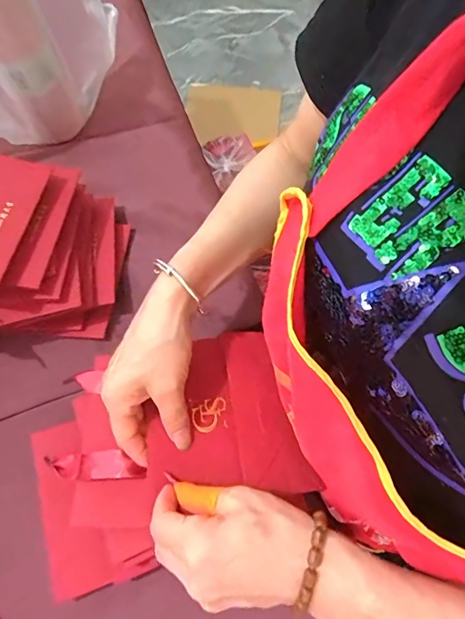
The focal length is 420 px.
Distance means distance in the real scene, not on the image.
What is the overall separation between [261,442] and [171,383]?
10.2 centimetres

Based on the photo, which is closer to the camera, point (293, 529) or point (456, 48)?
point (456, 48)

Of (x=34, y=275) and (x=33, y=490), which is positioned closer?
(x=34, y=275)

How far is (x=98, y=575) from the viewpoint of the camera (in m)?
0.348

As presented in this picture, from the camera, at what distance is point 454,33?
5.56 inches

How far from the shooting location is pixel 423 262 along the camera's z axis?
0.169 metres

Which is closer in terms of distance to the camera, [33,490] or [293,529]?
[293,529]

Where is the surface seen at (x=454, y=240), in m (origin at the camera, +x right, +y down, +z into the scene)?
(0.093, -0.029, 0.167)

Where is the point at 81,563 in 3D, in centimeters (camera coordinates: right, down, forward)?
(-11.6, 19.7, 34.3)

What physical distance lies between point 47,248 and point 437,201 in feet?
1.154

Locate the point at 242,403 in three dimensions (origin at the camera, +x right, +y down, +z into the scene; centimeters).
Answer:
(1.0, 7.9, 36.1)

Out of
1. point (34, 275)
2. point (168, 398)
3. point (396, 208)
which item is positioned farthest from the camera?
point (34, 275)

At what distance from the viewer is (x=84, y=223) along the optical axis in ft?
1.470

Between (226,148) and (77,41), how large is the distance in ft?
1.778

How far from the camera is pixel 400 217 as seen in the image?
6.89 inches

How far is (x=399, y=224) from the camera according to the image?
6.89 inches

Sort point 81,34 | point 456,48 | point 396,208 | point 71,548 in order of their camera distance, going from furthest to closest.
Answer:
point 81,34
point 71,548
point 396,208
point 456,48

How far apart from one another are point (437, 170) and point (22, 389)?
0.432m

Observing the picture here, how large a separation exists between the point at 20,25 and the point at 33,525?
1.678 ft

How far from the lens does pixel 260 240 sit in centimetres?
34.6

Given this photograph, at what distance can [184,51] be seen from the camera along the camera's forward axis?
1.868 meters

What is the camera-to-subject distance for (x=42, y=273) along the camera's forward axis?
1.295 ft

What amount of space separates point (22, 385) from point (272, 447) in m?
0.269
